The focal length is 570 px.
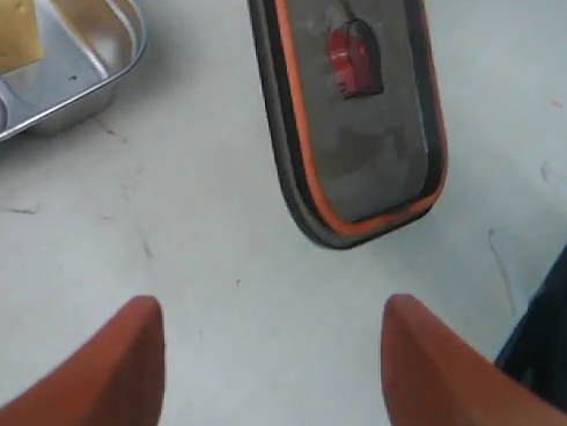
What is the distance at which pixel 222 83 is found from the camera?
16.31 inches

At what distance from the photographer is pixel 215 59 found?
0.419 meters

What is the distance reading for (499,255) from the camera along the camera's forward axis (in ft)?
1.518

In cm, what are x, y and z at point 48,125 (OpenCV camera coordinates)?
(-13.4, -5.0, 31.9)

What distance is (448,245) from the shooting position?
446 millimetres

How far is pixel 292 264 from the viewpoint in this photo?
386 millimetres

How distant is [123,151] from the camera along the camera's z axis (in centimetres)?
36.5

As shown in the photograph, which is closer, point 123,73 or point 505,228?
point 123,73

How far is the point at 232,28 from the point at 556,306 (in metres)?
0.323

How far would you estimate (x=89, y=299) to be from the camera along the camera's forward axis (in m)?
0.325

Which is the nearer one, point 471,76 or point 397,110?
point 397,110

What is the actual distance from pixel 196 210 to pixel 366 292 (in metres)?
0.132

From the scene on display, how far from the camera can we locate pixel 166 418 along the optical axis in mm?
320

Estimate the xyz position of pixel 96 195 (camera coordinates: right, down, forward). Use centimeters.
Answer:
(-11.5, -1.1, 34.7)

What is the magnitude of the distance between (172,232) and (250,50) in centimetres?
16.4

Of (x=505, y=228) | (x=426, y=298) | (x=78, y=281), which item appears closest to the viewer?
(x=78, y=281)

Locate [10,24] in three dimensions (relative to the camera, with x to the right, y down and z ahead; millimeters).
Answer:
(-160, -110, 329)

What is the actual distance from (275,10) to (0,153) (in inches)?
7.75

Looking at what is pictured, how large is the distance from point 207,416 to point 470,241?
0.810 feet

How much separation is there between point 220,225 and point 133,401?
0.278 meters

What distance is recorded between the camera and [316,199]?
0.243m

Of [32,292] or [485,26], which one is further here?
[485,26]

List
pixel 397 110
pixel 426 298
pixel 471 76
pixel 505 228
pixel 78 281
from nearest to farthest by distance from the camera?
pixel 397 110 → pixel 78 281 → pixel 426 298 → pixel 505 228 → pixel 471 76
